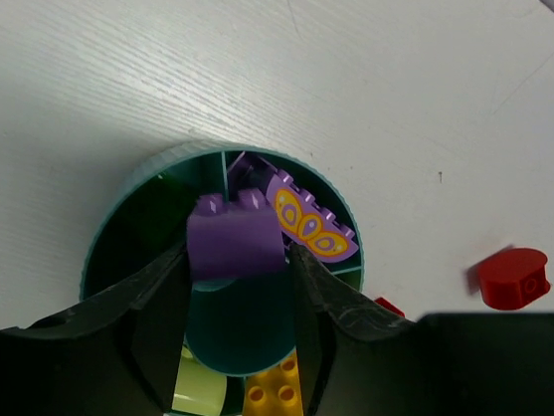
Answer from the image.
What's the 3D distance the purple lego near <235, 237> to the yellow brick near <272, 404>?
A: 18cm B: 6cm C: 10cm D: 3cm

C

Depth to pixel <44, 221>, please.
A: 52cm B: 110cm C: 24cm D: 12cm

C

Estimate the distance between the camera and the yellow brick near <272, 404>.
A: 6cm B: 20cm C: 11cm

B

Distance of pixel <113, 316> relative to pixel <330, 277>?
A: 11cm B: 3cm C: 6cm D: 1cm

C

